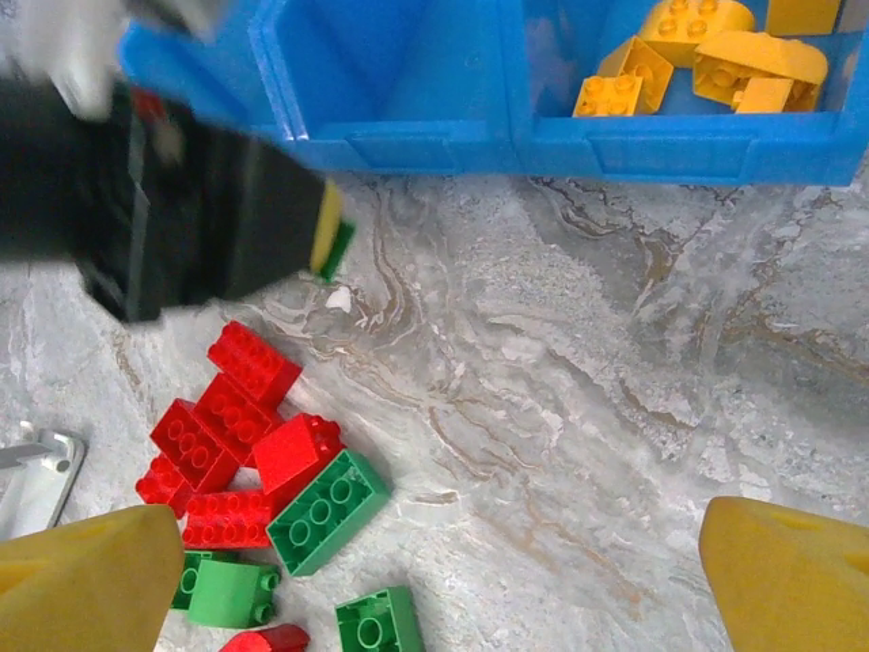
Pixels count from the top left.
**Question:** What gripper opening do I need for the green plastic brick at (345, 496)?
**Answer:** around 36 millimetres

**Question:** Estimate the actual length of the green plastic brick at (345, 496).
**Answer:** around 67 millimetres

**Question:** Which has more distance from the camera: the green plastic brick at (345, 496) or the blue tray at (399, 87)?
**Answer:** the blue tray

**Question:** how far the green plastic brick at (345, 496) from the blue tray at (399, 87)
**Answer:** around 303 millimetres

